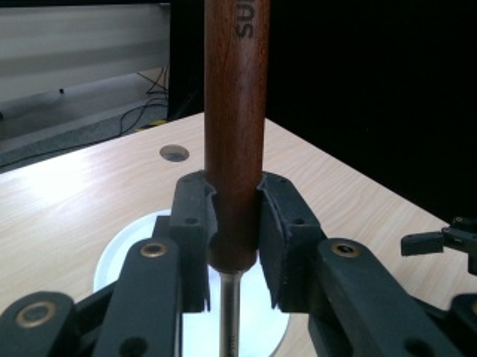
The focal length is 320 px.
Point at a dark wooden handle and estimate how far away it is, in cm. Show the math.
Position in the image: (237, 18)
Edges: (206, 136), (263, 136)
Apparent size = 263 − 206 = 57 px
Physical size ≈ 1.6 cm
Depth = focal length × physical size ÷ apparent size = 320 × 1.6 ÷ 57 = 9.0 cm
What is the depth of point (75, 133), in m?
1.695
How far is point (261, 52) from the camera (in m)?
0.086
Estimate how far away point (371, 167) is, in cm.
122.4
